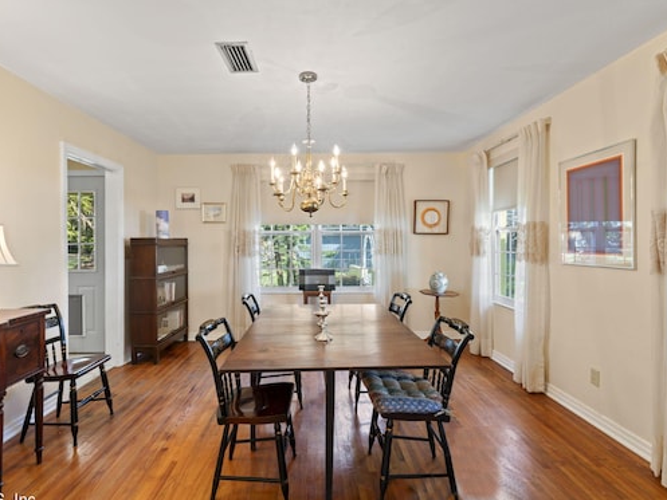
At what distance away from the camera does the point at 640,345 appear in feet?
8.44

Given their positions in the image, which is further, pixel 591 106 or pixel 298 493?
pixel 591 106

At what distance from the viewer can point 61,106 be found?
316 cm

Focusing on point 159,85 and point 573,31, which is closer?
point 573,31

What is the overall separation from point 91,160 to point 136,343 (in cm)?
203

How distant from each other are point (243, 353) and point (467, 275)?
3886 millimetres

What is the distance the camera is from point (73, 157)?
340 cm

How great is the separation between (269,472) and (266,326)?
2.97 ft

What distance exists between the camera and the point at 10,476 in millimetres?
2218

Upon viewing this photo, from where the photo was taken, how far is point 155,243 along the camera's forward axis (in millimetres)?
4266

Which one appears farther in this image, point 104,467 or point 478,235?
point 478,235

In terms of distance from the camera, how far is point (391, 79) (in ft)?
9.40

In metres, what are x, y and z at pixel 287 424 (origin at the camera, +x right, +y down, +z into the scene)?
(-0.29, 1.08, 2.44)

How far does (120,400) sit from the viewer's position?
10.9ft

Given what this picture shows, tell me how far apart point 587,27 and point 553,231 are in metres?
1.68

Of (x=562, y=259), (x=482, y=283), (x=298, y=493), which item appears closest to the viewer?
(x=298, y=493)

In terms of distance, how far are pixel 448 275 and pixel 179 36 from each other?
4338mm

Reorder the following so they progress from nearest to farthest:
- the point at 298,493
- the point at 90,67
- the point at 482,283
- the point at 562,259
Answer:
the point at 298,493 < the point at 90,67 < the point at 562,259 < the point at 482,283

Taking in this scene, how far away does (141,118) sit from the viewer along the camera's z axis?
3.66 meters

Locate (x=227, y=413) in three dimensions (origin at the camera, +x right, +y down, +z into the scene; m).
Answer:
(-0.56, 0.86, 2.04)

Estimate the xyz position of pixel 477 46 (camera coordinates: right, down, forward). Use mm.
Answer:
(876, -1251, 2390)

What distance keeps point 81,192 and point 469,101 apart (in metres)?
4.24

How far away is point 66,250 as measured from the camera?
321 cm
